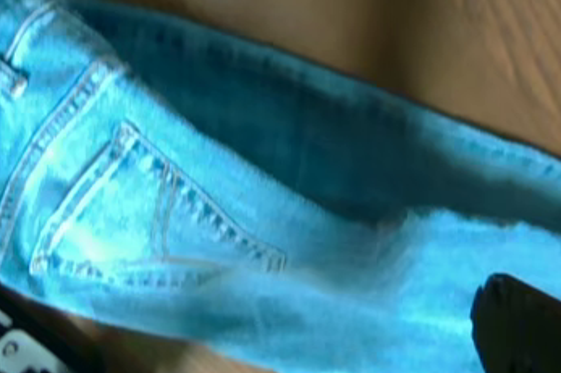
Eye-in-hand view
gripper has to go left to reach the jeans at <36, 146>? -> Yes
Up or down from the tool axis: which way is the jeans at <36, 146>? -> down
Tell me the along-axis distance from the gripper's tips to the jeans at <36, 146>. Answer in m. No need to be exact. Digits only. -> 0.19
